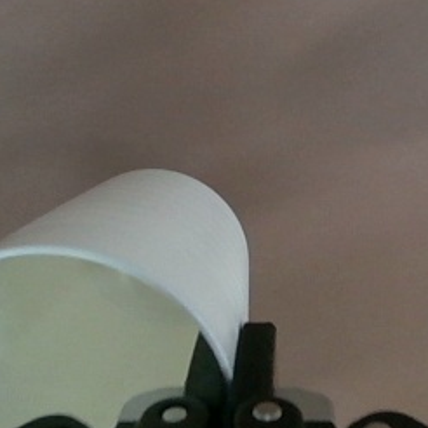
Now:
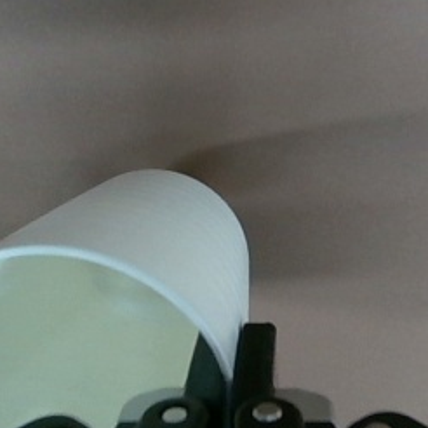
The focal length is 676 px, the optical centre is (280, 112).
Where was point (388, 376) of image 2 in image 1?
out of view
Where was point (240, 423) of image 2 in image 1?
on the gripper
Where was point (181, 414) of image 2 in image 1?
on the gripper
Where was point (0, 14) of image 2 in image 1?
out of view
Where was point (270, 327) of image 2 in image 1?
on the gripper
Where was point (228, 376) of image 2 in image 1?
on the gripper
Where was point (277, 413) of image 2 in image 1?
on the gripper
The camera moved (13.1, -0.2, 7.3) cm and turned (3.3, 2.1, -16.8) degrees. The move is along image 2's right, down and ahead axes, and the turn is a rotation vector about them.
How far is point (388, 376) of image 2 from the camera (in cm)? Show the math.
Match in image 1: out of view, so can't triangulate
Depth ≈ 24.5 cm
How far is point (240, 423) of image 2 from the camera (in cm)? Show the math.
Match in image 1: it moves with the camera, so can't triangulate
Depth ≈ 11.3 cm
